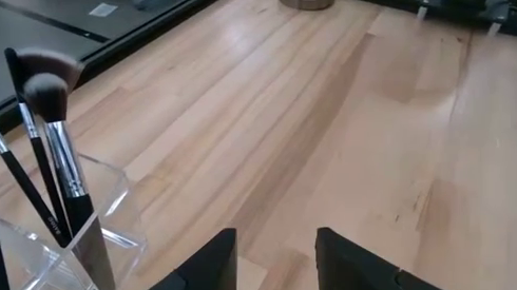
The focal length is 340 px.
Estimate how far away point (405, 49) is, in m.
0.477
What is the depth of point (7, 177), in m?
0.300
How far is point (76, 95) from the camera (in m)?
0.382
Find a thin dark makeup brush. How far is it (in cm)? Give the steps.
Position in the image: (17, 72)
Opposite edges: (11, 48), (60, 227)
Size in the image = sqrt((60 - 11)^2 + (227 - 48)^2) = 186 px
True size ≈ 10.6 cm
Depth = focal length * true size / size in the image = 340 * 10.6 / 186 = 19.4 cm
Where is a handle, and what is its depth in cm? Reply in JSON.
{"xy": [99, 261], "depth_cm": 21.2}
